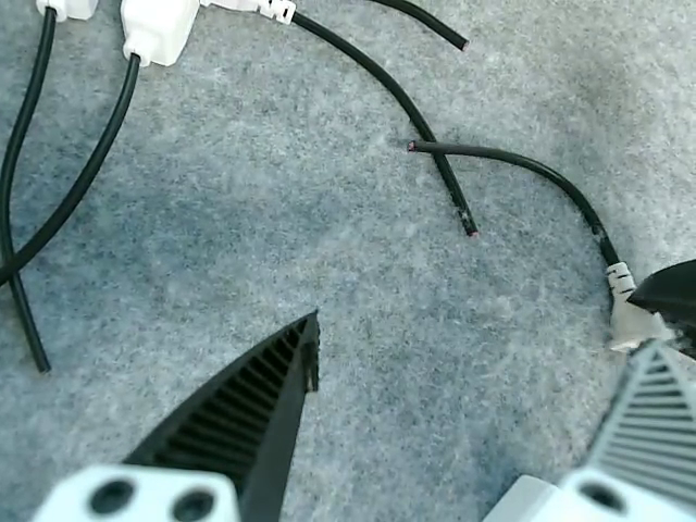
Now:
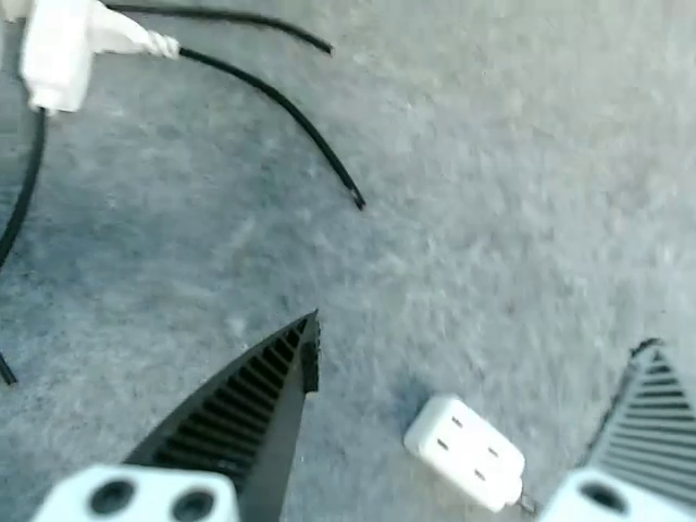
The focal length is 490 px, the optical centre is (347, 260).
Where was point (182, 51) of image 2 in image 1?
[295, 18]
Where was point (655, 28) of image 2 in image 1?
out of view
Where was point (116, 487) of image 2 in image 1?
on the gripper
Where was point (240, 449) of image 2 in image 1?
on the gripper
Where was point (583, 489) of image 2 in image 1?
on the gripper
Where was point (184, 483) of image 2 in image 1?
on the gripper
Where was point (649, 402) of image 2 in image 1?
on the gripper
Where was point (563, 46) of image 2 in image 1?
out of view
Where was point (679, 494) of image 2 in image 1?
on the gripper
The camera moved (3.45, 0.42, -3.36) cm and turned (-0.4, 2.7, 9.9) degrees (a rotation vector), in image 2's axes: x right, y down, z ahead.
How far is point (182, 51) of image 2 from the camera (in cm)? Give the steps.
In image 1: (295, 18)
Lens distortion: small
With the camera's turn undone = (295, 18) rotated by (0.4, -2.7, -9.9) degrees = (230, 26)
Shift in x = 230 - 182 = 48 px
Pixels from centre = 230 - 347 = -117 px
Depth = (focal length * move right - pixels from centre * move ahead) / shift = (490 * 3.45 - (-117) * (-3.36)) / 48 = (1690.5 - 393.12) / 48 = 1297.38 / 48 = 27.0 cm
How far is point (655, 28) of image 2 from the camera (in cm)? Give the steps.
In image 1: out of view, so can't triangulate
Estimated depth: about 28.6 cm
